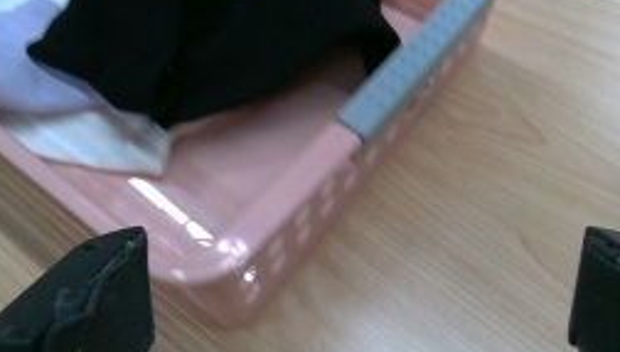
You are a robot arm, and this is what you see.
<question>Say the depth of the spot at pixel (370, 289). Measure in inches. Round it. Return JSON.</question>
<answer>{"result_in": 8}</answer>
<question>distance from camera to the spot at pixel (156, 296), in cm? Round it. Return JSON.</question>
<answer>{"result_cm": 22}</answer>
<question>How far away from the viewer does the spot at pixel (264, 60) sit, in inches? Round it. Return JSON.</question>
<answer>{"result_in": 10}</answer>
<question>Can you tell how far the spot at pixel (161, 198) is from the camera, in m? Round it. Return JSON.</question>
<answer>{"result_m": 0.24}</answer>
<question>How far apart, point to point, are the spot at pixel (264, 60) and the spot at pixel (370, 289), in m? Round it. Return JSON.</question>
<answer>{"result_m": 0.11}</answer>
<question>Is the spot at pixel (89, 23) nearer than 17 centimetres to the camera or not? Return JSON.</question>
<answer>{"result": false}</answer>
